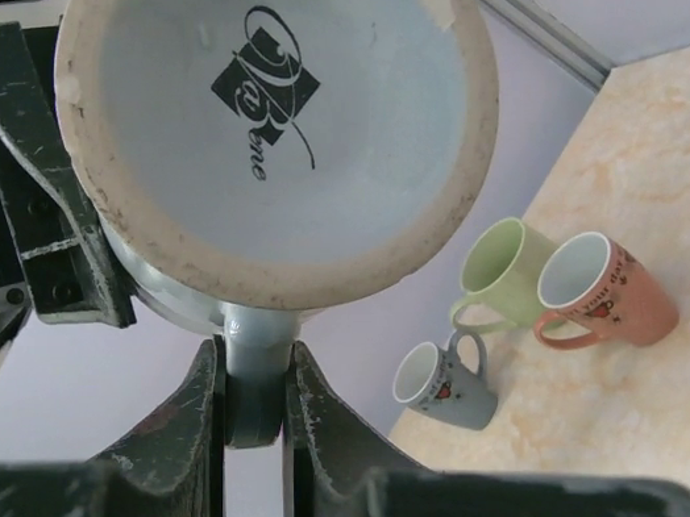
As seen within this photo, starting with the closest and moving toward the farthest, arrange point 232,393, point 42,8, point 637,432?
1. point 232,393
2. point 42,8
3. point 637,432

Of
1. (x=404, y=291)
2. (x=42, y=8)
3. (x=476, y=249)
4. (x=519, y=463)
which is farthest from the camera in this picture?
(x=404, y=291)

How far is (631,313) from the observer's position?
0.450 m

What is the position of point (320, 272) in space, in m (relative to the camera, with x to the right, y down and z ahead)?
(-0.004, 0.002, 0.097)

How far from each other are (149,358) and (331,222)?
65.9cm

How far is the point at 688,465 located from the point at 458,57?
40.0 cm

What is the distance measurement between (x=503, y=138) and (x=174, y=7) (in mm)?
745

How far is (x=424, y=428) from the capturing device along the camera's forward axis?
0.680m

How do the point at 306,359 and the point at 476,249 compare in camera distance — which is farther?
the point at 476,249

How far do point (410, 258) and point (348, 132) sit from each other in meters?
0.026

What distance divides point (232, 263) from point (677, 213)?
54.0 centimetres

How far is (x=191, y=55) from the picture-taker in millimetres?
97

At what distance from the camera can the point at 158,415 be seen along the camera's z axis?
0.090m

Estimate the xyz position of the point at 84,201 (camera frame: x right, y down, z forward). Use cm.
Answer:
(-7.2, -1.6, 15.0)

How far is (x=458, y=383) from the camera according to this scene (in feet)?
1.863

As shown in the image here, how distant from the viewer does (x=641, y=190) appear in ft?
1.936

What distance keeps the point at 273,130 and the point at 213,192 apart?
1.6 cm

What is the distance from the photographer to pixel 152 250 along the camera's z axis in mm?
90

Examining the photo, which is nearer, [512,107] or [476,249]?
[476,249]

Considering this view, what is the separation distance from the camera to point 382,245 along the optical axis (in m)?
0.100

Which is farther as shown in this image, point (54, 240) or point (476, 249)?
point (476, 249)

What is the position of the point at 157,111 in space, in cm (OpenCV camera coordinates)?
(-3.2, -2.5, 9.4)

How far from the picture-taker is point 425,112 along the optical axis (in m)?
0.105
